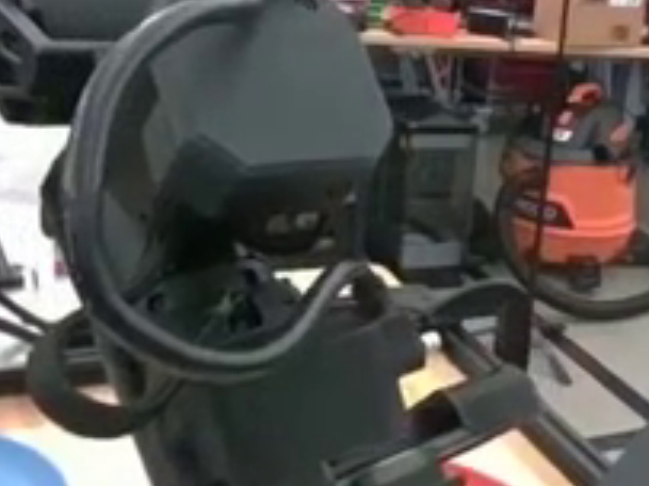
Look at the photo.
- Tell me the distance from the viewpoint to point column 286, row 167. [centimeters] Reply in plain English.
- 27.1 centimeters or so.
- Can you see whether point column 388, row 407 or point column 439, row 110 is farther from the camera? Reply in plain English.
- Farther: point column 439, row 110
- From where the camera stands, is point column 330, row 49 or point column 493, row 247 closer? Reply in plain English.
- Point column 330, row 49.
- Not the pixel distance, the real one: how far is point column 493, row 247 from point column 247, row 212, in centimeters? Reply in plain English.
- Close to 274.7 centimeters.
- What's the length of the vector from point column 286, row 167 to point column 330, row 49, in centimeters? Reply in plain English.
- Looks like 4.2 centimeters.
